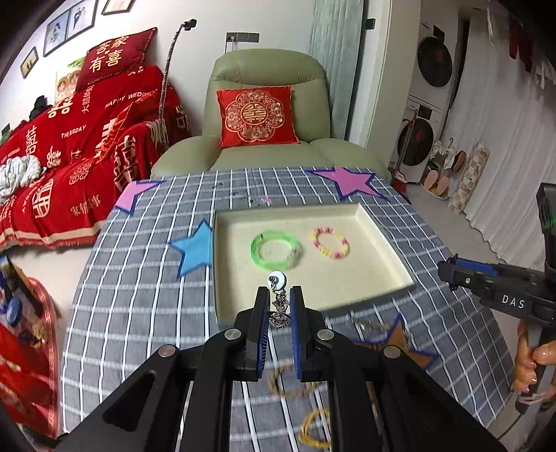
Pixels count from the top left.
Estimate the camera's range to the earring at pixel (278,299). 12.7 cm.
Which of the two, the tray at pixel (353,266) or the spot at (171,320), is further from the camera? The tray at pixel (353,266).
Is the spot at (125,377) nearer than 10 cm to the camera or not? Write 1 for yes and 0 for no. 0
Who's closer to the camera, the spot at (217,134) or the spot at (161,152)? The spot at (161,152).
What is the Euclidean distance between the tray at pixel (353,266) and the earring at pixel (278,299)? 24.0 cm.
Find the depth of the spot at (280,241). 36.3 cm.
